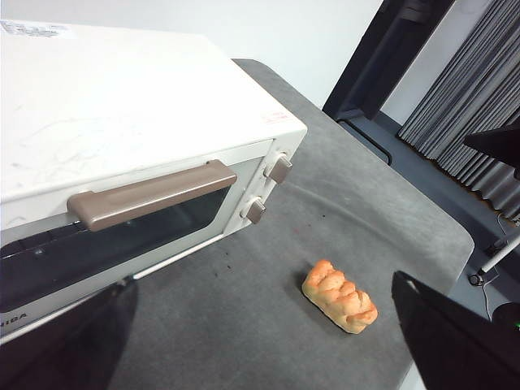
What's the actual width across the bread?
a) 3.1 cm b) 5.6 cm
b
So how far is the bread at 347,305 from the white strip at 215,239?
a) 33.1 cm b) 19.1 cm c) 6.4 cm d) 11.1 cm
b
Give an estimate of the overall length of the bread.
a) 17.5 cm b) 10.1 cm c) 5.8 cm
b
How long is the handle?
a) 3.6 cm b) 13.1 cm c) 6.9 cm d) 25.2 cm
b
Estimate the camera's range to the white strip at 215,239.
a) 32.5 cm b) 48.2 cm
b
